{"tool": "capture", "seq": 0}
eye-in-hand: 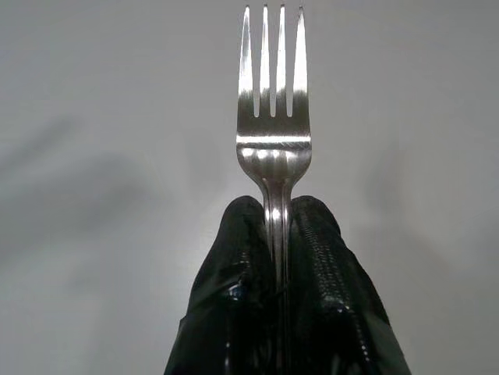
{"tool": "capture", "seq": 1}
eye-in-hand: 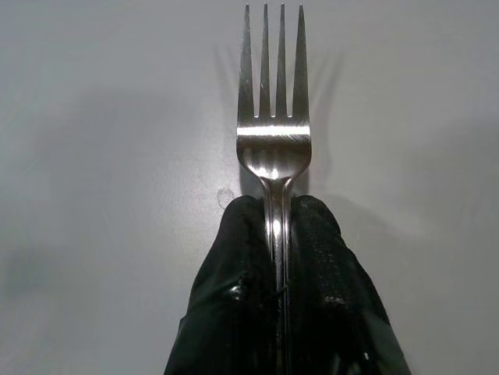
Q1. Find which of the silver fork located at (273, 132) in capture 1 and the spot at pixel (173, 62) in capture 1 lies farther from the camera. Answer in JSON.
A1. {"result": "spot at pixel (173, 62) in capture 1"}

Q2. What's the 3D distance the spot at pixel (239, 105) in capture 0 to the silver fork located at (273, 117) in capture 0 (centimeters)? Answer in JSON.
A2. {"result_cm": 1.4}

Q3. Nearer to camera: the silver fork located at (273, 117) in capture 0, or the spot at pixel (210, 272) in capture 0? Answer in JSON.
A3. {"result": "spot at pixel (210, 272) in capture 0"}

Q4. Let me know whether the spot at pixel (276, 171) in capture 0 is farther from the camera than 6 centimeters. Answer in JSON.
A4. {"result": true}

